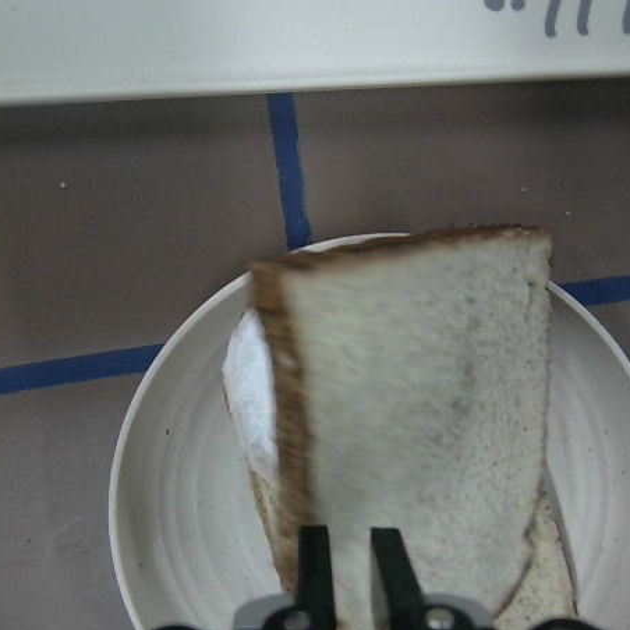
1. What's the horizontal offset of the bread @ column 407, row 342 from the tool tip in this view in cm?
right by 2cm
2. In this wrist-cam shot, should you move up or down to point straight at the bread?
up
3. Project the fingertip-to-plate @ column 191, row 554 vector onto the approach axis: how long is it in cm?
8cm
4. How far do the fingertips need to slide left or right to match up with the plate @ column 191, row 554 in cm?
left by 5cm
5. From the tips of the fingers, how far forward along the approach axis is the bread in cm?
3cm
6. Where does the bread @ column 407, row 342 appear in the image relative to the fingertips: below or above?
above
